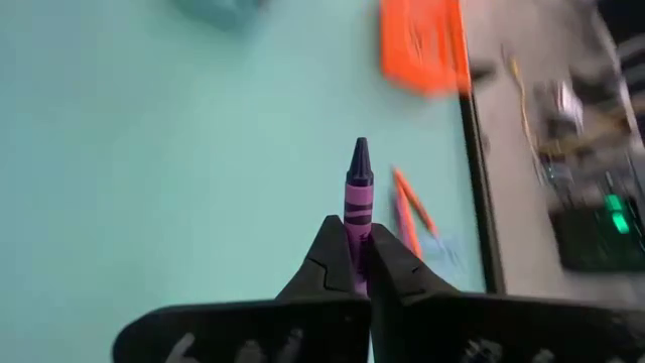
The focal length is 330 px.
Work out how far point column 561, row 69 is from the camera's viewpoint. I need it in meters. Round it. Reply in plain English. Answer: The depth is 3.1 m.
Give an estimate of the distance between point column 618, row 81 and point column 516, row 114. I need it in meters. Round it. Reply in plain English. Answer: Straight line: 1.1 m.
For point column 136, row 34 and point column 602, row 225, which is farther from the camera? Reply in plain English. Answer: I'd go with point column 602, row 225.
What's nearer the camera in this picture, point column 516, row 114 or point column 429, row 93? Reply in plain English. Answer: The nearer one is point column 429, row 93.
